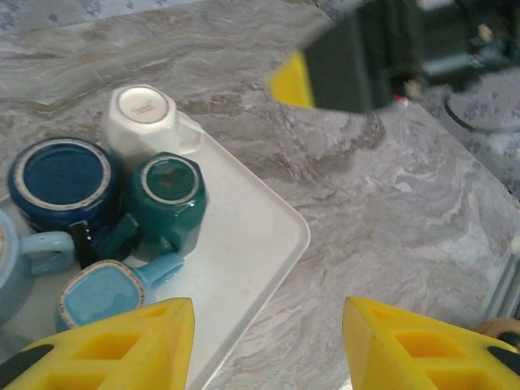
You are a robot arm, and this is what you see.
**In the camera image, which side of the gripper is the light blue mug at pixel 109,288 on: left or right?**
left

**From the camera's view, to reach the navy mug at pixel 63,178, which way must the white mug at pixel 143,125 travel horizontally?**
left

**To get the white mug at pixel 143,125 onto the light blue mug at pixel 109,288, is the required image direction down or up?**
down

**The light blue mug at pixel 109,288 stays where it is. Does the navy mug at pixel 63,178 need to move up or down in the image to get there?**
down

**Determine whether a 9 centimeters forward translation of the gripper leaves the fingertips short of the point level with the navy mug at pixel 63,178. (Y/N)**
Y

**Would a 9 centimeters advance along the gripper axis leave the fingertips short of the level of the white mug at pixel 143,125? (Y/N)**
Y

